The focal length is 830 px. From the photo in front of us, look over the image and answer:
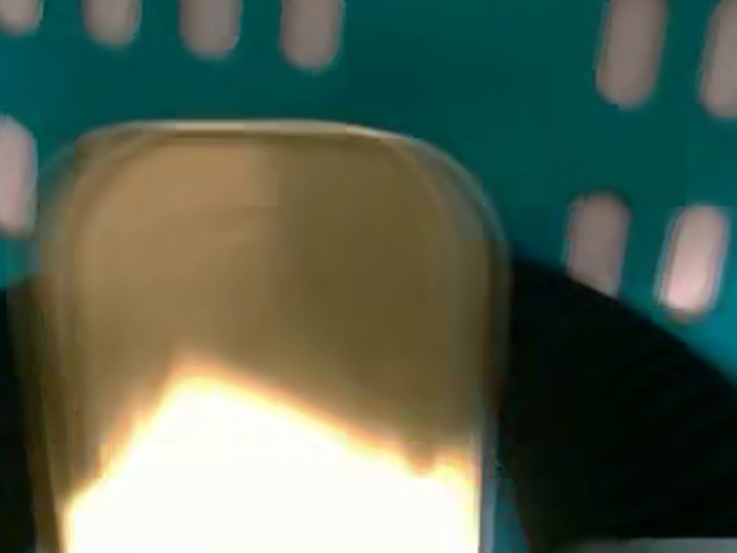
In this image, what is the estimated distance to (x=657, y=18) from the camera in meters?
0.146

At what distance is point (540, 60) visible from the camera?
148mm

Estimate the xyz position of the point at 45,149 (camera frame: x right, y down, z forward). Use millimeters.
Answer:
(-60, -23, 152)

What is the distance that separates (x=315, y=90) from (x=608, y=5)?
5.4 cm

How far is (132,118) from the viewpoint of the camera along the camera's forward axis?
0.491 ft

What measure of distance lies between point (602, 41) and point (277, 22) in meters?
0.058

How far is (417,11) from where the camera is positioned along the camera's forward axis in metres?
0.146

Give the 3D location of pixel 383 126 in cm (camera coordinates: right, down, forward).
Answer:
(0.3, -2.7, 15.0)

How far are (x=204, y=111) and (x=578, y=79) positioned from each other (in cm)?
6.8

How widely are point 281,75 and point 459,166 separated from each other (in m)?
0.036

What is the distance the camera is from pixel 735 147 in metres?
0.152

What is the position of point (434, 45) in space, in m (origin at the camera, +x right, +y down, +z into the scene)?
(0.012, -0.041, 0.147)

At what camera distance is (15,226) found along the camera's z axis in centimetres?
15.5

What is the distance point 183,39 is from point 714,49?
0.311 feet

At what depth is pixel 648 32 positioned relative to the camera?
5.79 inches

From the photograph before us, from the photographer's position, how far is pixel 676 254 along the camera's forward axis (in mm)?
156

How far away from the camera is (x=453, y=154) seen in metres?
0.152
